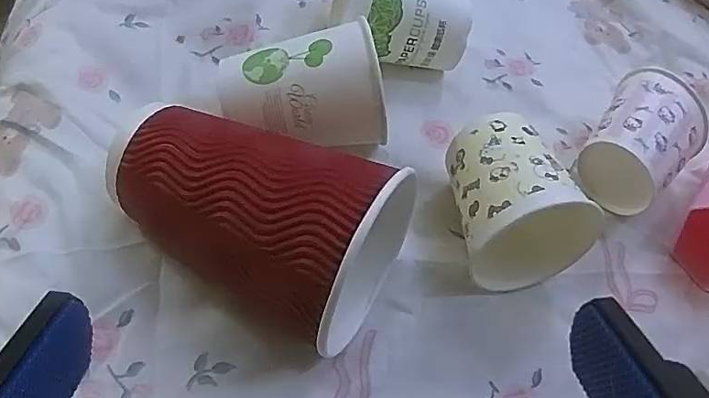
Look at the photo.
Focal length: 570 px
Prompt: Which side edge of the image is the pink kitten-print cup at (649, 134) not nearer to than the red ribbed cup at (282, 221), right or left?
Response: left

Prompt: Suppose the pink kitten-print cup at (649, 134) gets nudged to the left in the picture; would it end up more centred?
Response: yes

